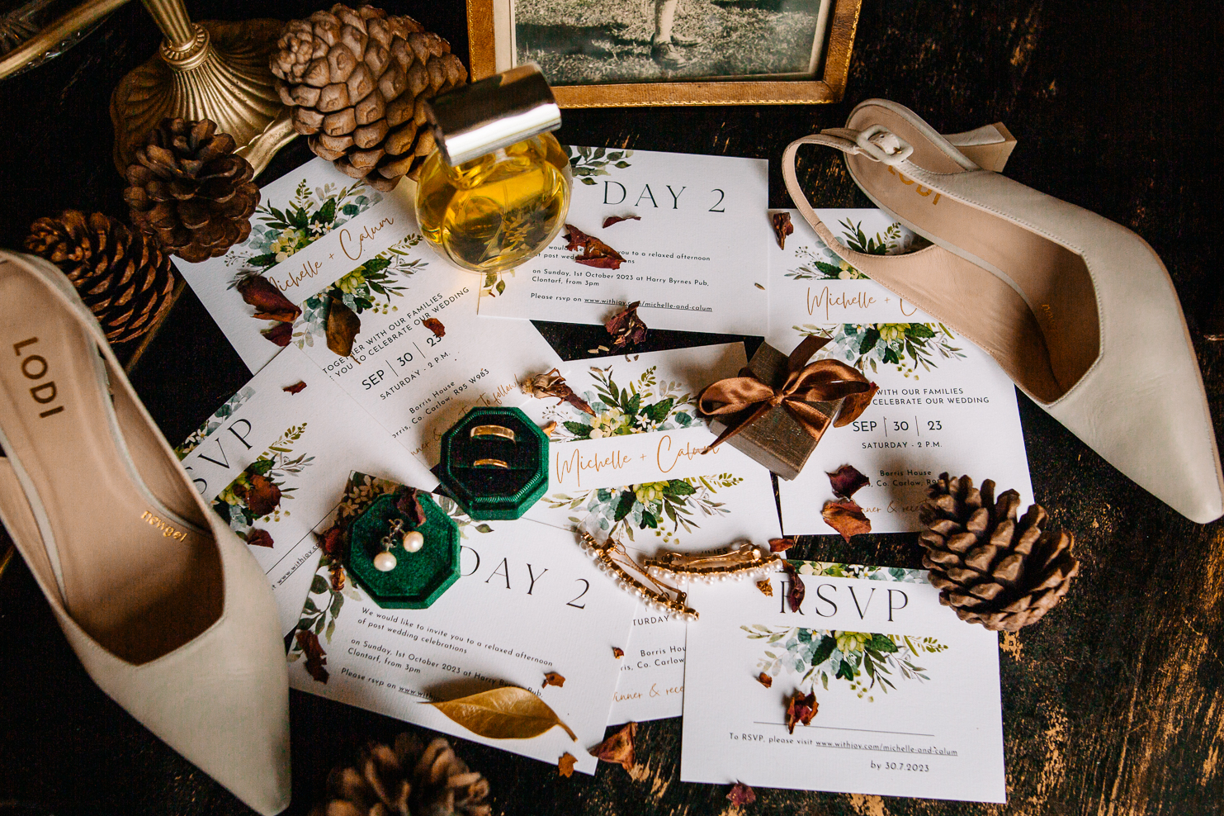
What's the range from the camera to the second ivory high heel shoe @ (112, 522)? 44.0 centimetres
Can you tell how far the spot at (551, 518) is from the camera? 44.7 centimetres
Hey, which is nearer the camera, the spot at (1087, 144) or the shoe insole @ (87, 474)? The shoe insole @ (87, 474)
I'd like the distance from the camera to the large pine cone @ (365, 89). 43.6 centimetres
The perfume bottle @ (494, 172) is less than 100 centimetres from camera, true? Yes
